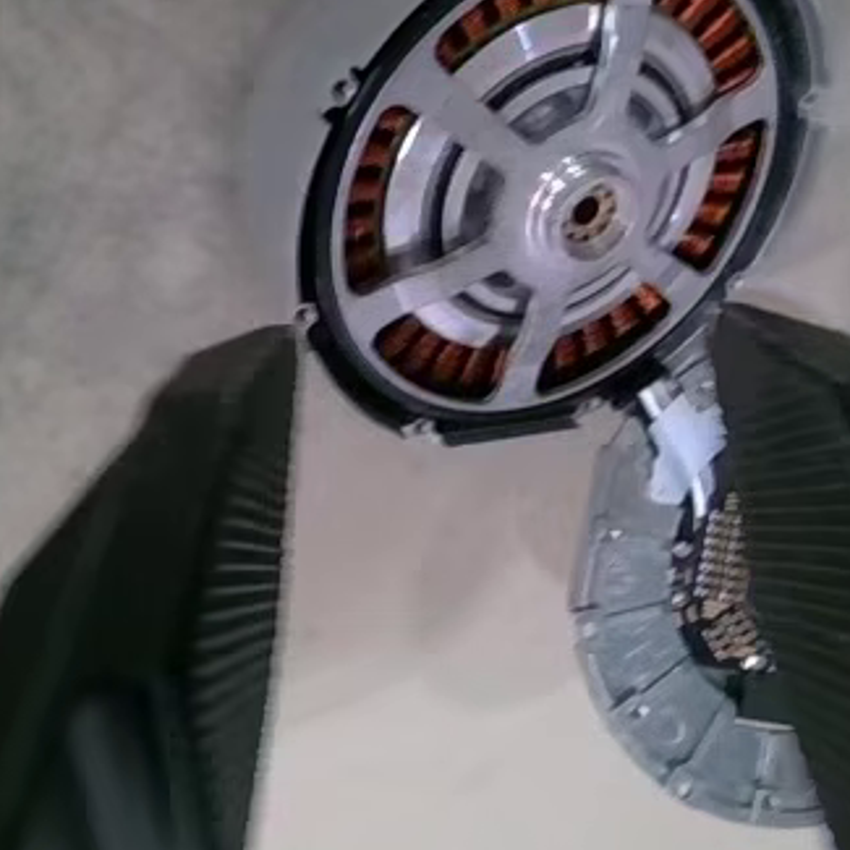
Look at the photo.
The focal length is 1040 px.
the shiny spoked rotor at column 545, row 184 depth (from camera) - 14.5 cm
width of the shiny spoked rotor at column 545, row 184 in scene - 7.9 cm
